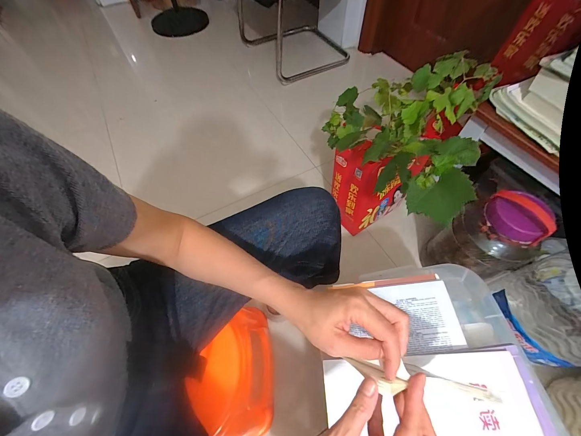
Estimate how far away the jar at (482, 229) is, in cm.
69.7
